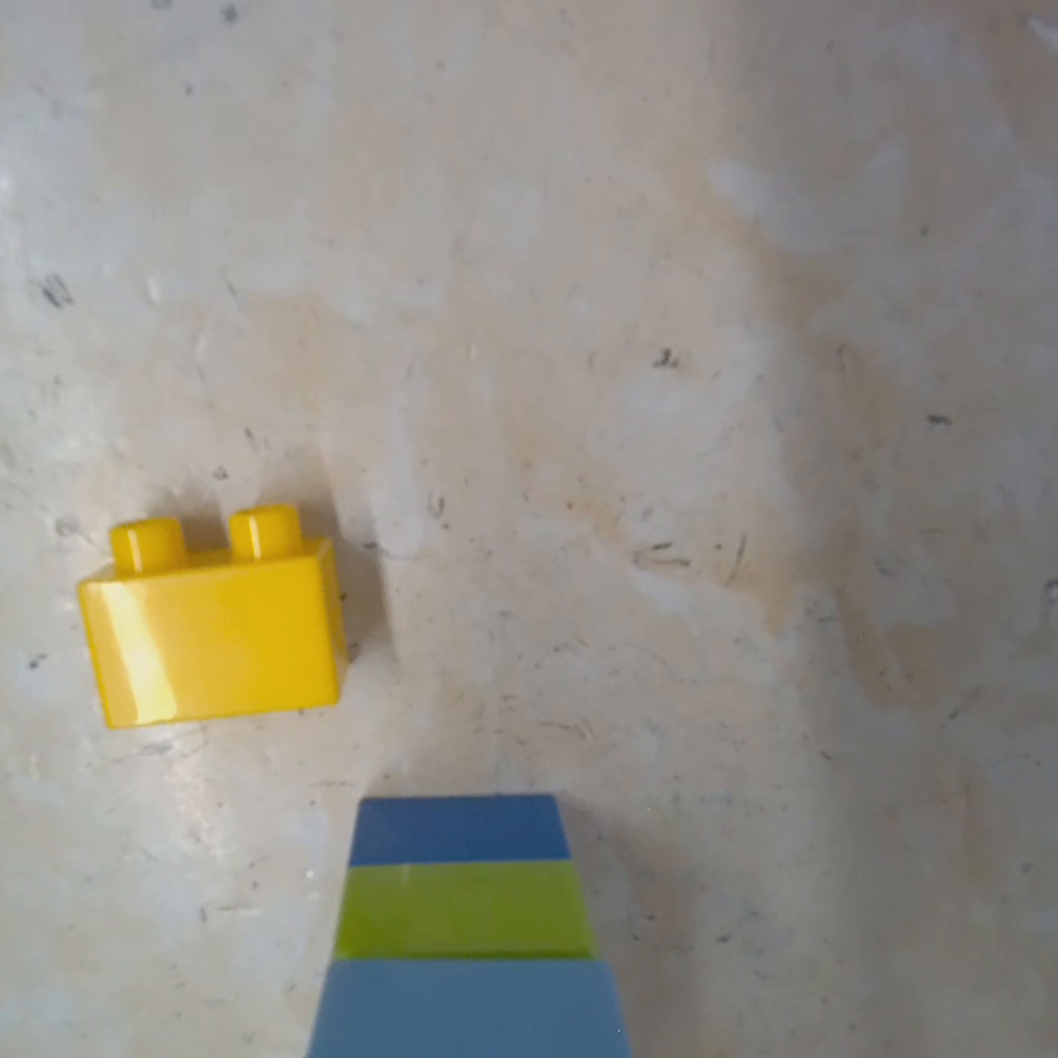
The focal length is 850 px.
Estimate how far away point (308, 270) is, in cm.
11.3
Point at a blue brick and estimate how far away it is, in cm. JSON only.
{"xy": [471, 828], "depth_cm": 12.2}
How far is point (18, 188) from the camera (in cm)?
11.0
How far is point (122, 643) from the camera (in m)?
0.111
